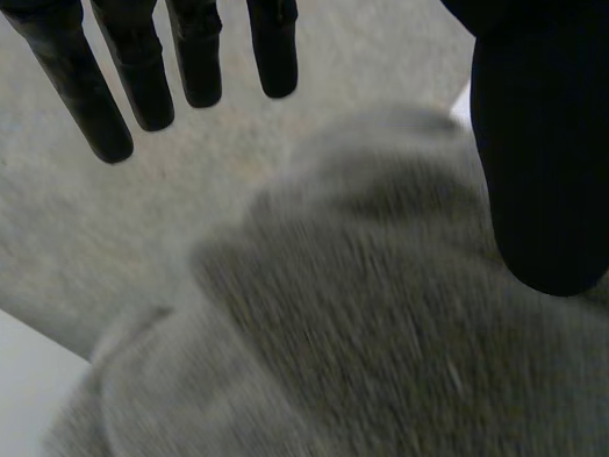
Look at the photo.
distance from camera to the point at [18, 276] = 16.9 inches
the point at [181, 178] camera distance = 18.5 inches
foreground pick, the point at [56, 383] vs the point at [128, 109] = the point at [56, 383]
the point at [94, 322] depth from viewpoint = 17.7 inches
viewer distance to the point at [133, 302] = 18.1 inches
